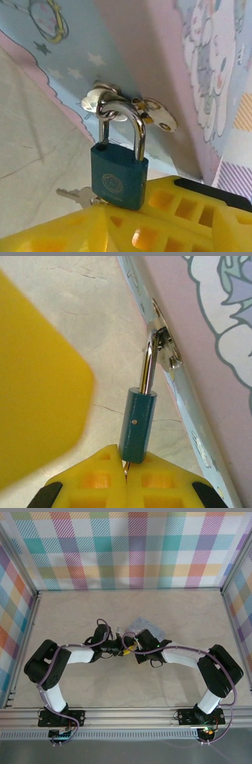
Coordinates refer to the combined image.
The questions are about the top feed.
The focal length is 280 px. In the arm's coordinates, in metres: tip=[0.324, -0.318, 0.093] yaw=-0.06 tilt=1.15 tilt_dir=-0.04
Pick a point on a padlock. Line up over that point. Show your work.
Padlock: pixel (118, 173)
Where the gripper would land: (1, 168)
Offset right in the picture ~ 0.015 m
Offset up in the picture ~ 0.002 m
Picture right, in the arm's axes = (cos(yaw), sin(yaw)) = (cos(-0.06), sin(-0.06)) = (0.998, -0.060)
Picture up, in the arm's axes = (-sin(yaw), cos(yaw)) = (0.060, 0.998)
Move = offset right * picture right + offset up * picture up = 0.015 * (0.998, -0.060) + 0.002 * (0.060, 0.998) = (0.015, 0.001) m
New position = tip + move = (0.324, -0.318) + (0.015, 0.001) = (0.339, -0.317) m
Length of the move = sqrt(0.015**2 + 0.001**2) = 0.015 m
Already lined up (within 0.02 m)? 0.015 < 0.02, so yes
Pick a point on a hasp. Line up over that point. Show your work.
Hasp: pixel (151, 116)
Where the gripper would land: (1, 168)
Offset right in the picture ~ 0.022 m
Offset up in the picture ~ 0.026 m
Picture right, in the arm's axes = (cos(yaw), sin(yaw)) = (cos(-0.06), sin(-0.06)) = (0.998, -0.060)
Picture up, in the arm's axes = (-sin(yaw), cos(yaw)) = (0.060, 0.998)
Move = offset right * picture right + offset up * picture up = 0.022 * (0.998, -0.060) + 0.026 * (0.060, 0.998) = (0.024, 0.025) m
New position = tip + move = (0.324, -0.318) + (0.024, 0.025) = (0.348, -0.293) m
Length of the move = sqrt(0.024**2 + 0.025**2) = 0.035 m
Already lined up (within 0.02 m)? 0.035 >= 0.02, so no
